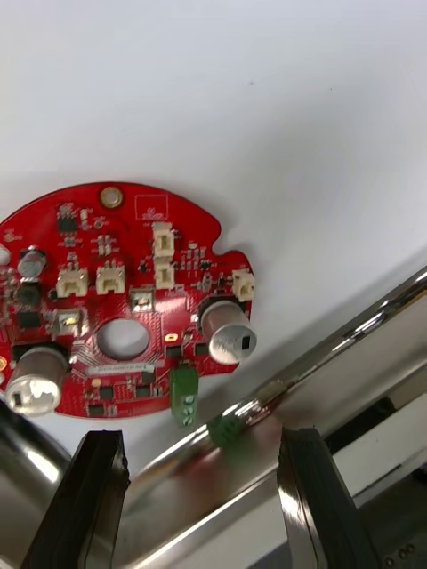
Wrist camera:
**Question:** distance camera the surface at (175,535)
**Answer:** 12 centimeters.

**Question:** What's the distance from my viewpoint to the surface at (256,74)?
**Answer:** 11 centimeters.

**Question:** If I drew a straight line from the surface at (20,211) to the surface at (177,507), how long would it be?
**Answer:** 12 centimeters.

